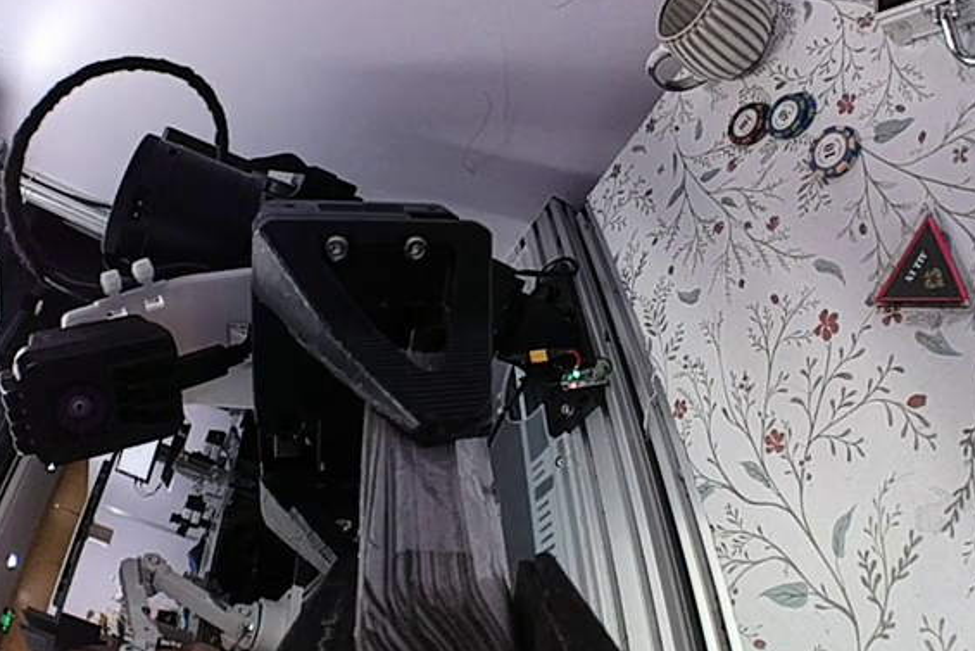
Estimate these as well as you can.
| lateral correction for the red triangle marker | right |
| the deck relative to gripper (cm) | 0.2 to the left, then 1.7 up, then 0.9 back |
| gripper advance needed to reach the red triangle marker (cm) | 16.0 |
